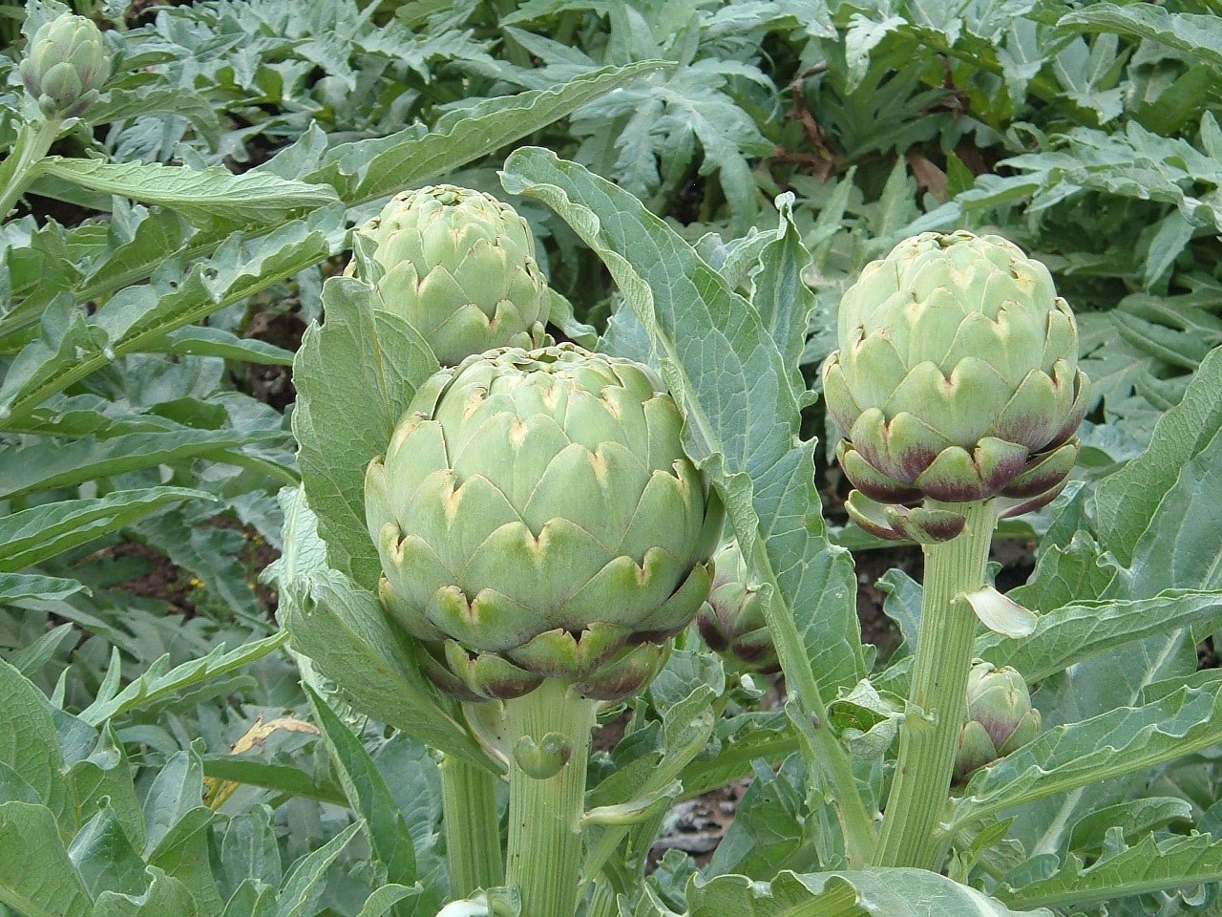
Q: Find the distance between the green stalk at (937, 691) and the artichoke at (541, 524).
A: 15.7cm.
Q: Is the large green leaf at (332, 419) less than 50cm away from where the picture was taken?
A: No.
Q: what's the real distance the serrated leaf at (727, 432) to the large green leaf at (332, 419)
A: 13.2cm.
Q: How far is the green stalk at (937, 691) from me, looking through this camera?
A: 65.3cm.
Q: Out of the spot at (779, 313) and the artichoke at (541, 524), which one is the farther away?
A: The spot at (779, 313).
